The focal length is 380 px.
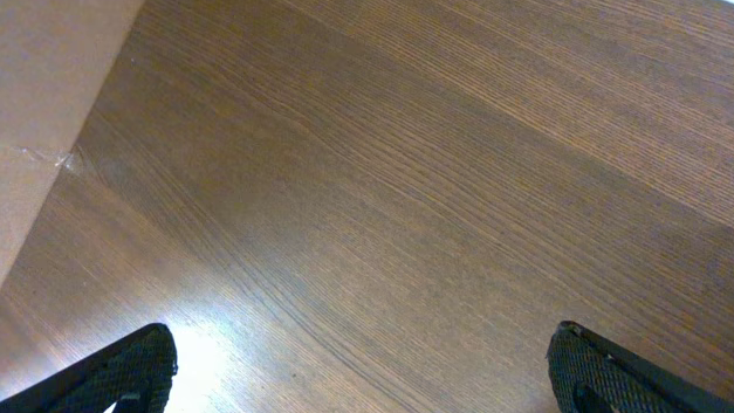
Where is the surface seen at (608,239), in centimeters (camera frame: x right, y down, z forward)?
(19.3, 2.6, 30.2)

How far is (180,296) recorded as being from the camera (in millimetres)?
409

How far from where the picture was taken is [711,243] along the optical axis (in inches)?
11.14

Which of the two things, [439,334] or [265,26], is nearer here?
[439,334]

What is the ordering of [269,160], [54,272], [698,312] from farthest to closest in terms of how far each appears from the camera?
[54,272]
[269,160]
[698,312]

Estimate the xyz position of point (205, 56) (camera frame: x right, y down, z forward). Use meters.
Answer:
(-0.180, -0.167, 0.422)

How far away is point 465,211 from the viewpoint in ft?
1.096

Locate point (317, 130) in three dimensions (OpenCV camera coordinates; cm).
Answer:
(-4.9, -7.6, 37.8)

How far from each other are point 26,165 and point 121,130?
0.117 m

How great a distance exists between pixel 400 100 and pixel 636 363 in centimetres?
31.5

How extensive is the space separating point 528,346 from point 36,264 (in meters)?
0.574

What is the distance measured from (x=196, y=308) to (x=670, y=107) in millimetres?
473

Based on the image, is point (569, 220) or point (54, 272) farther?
point (54, 272)

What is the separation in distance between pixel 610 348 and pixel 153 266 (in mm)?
451

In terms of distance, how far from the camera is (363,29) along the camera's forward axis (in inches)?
14.66

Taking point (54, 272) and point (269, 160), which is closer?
point (269, 160)

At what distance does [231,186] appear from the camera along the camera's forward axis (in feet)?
1.316

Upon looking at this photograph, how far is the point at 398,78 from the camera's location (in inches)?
14.13

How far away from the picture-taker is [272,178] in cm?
38.8

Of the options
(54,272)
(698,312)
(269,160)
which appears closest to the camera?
(698,312)

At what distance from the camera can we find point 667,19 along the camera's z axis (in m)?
0.301

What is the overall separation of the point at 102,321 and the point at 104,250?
82 millimetres

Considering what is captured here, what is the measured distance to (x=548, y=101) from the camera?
1.054ft
